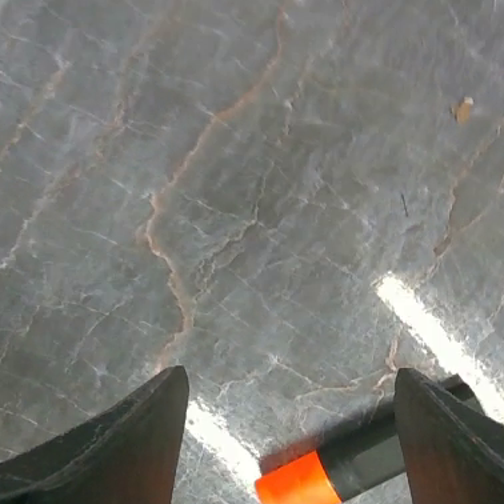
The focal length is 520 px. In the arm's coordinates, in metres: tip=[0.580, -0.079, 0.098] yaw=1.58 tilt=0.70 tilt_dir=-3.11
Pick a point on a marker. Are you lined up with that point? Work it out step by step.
Marker: pixel (356, 462)
Spot straight below the gripper: (295, 324)
Gap right in the picture ≈ 0.025 m
Gap up in the picture ≈ -0.058 m
Picture right, in the arm's axes = (cos(yaw), sin(yaw)) = (cos(1.58), sin(1.58)) = (-0.009, 1.000)
Picture up, in the arm's axes = (-sin(yaw), cos(yaw)) = (-1.000, -0.009)
Move = gap right × picture right + gap up × picture up = 0.025 × (-0.009, 1.000) + (-0.058) × (-1.000, -0.009) = (0.058, 0.026) m
Goal = tip + move = (0.580, -0.079) + (0.058, 0.026) = (0.638, -0.053) m
Distance to move = √(0.058² + 0.026²) = 0.064 m
Lined up (within 0.02 m)? 0.064 ≥ 0.02, so no
